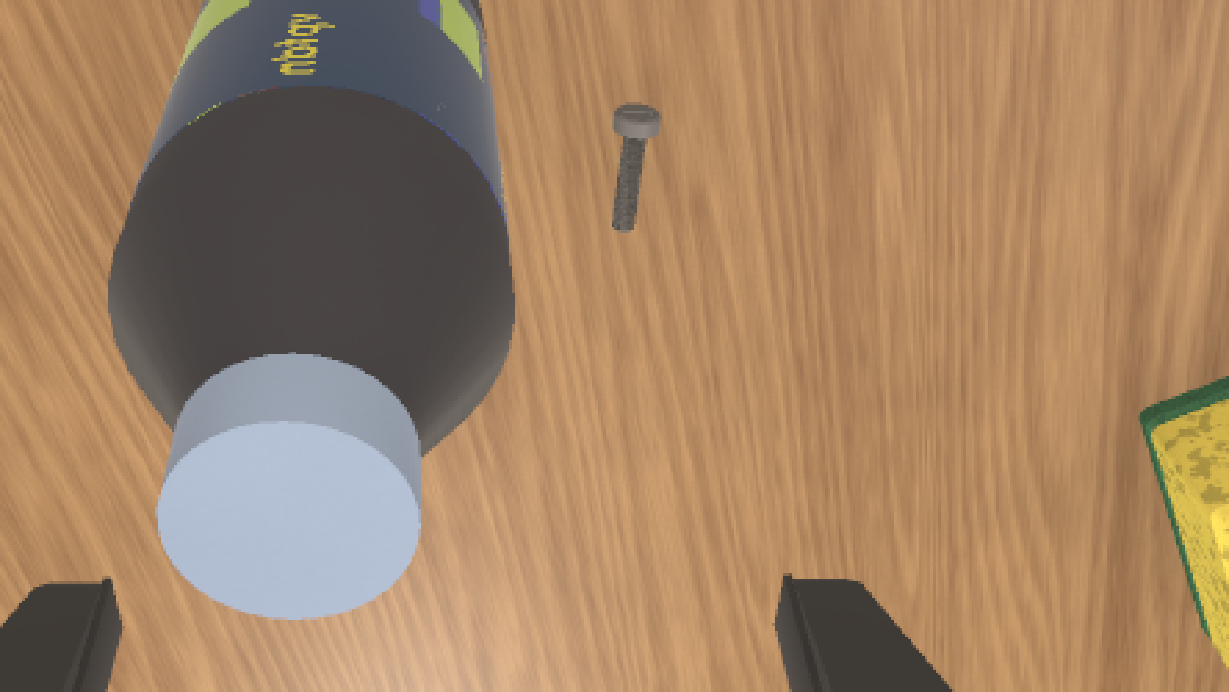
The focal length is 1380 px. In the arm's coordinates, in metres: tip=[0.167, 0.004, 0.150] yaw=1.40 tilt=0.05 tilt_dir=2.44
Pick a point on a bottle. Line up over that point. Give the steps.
Bottle: at (316, 258)
Going straight down, the gripper lands at: (439, 306)
Gap right in the image ≈ -0.016 m
Gap up in the image ≈ 0.008 m
Image right, in the arm's axes = (cos(yaw), sin(yaw)) = (cos(1.40), sin(1.40)) = (0.170, 0.985)
Image up, in the arm's axes = (-sin(yaw), cos(yaw)) = (-0.985, 0.170)
Move = gap right × image right + gap up × image up = -0.016 × (0.170, 0.985) + 0.008 × (-0.985, 0.170) = (-0.011, -0.014) m
Goal = tip + move = (0.167, 0.004) + (-0.011, -0.014) = (0.156, -0.010) m
Length of the move = √((-0.011)² + (-0.014)²) = 0.018 m
Lined up before moving (within 0.02 m)? 0.018 < 0.02, so yes
